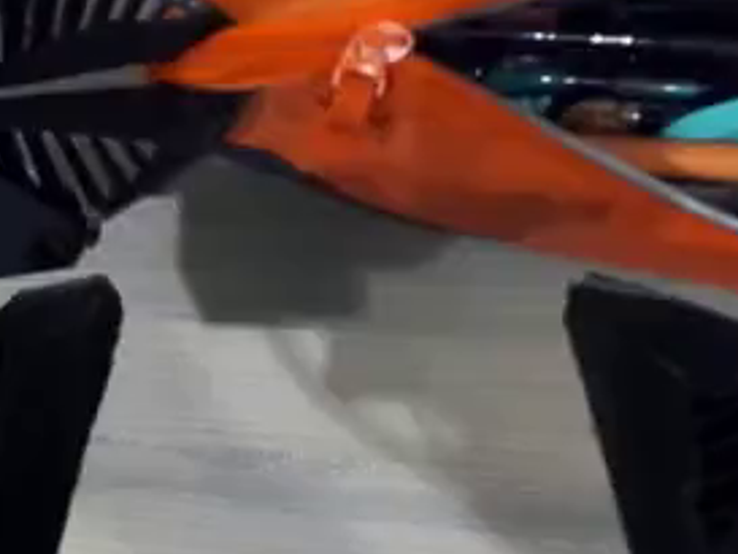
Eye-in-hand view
> Can you tell how far point (344, 547) is from the camera? (in inches)
13.9
> Figure out whether point (1, 204) or point (317, 474) is nearer the camera.
point (1, 204)
> What's the range from the camera to point (114, 506)? (in inches)
14.1
> I'm trying to tell which is farther from the camera, point (106, 141) or point (312, 293).
point (312, 293)
